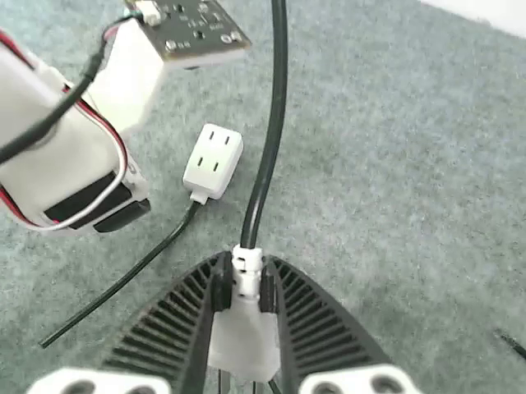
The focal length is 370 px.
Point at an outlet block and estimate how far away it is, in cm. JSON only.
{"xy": [214, 160], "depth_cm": 27.3}
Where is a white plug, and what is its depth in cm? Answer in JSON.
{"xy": [242, 315], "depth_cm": 13.0}
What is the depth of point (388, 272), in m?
0.25
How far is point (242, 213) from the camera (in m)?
0.27
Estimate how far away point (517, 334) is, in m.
0.23
